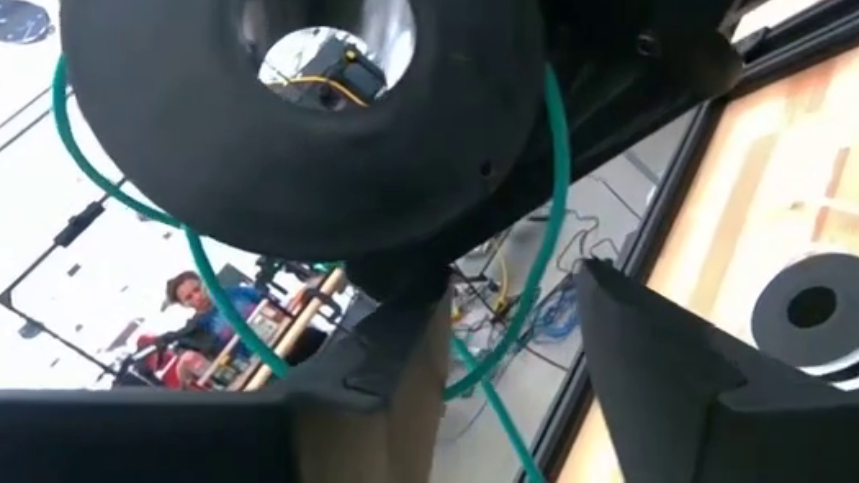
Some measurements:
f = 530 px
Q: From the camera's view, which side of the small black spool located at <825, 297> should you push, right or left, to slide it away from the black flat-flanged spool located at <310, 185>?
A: left
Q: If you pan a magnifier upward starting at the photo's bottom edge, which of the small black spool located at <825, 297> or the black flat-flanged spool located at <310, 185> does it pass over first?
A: the small black spool
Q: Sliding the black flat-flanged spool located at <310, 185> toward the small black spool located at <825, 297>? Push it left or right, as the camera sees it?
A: right
